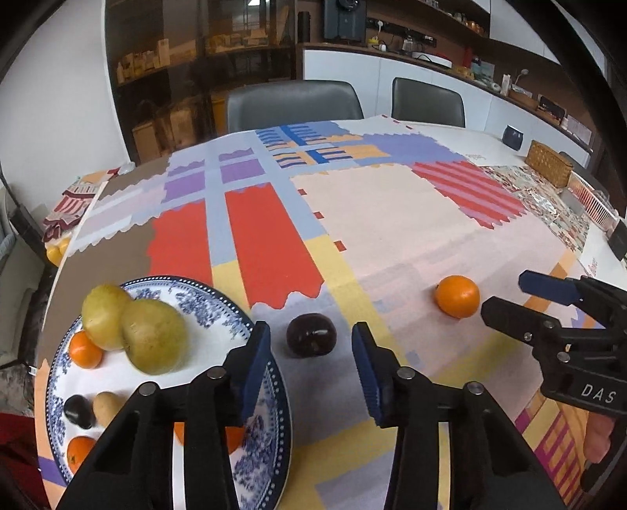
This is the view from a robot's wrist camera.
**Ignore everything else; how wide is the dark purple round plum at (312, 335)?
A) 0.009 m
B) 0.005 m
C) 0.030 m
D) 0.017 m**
C

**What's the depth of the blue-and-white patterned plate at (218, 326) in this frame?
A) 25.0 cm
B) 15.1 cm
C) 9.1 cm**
B

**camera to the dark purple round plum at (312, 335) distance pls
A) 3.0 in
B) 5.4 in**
B

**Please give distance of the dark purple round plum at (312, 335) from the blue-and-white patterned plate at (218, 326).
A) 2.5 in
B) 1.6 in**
A

